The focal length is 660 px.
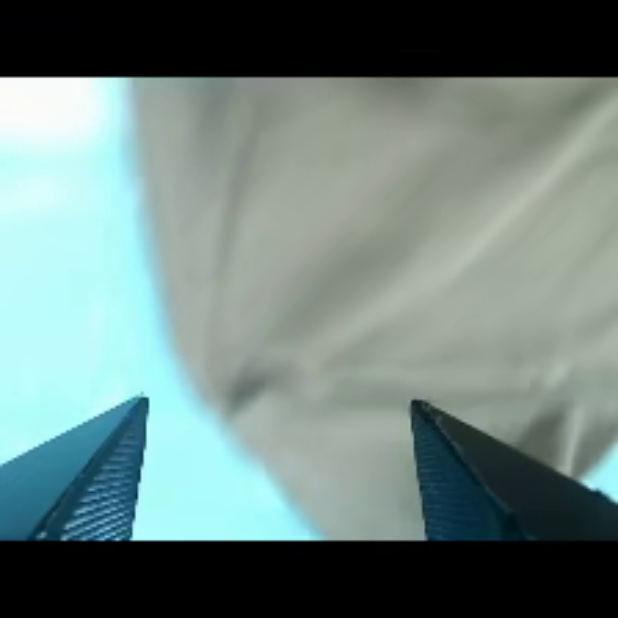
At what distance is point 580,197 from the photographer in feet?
0.75

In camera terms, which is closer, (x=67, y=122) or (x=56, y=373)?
(x=67, y=122)

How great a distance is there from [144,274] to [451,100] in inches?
4.22

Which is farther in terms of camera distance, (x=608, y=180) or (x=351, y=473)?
(x=351, y=473)

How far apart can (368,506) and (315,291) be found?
0.17 meters

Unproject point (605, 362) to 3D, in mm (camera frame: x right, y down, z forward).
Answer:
(147, 20, 306)

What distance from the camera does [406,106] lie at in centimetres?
19.0

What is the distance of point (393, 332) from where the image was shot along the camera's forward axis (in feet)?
0.85

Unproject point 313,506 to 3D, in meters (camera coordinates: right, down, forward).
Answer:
(0.013, 0.096, 0.341)

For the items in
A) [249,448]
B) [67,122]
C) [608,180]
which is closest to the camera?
[67,122]

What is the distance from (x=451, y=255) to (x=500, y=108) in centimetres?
5.6

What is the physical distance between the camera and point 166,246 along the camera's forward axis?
0.21 m

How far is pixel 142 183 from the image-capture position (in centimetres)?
18.9

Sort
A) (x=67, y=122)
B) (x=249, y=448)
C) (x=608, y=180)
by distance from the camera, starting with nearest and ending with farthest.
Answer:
(x=67, y=122) → (x=608, y=180) → (x=249, y=448)

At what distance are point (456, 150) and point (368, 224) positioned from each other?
3.6 cm

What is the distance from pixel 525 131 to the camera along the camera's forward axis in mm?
205

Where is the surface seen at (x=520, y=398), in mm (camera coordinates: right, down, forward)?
(109, 37, 312)

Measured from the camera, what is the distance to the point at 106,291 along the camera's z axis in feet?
0.70

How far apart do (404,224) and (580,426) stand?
0.612 ft

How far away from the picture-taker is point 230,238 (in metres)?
0.21

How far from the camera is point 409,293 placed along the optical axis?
24.5 centimetres

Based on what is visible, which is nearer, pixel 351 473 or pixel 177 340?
pixel 177 340

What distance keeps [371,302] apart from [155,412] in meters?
0.10
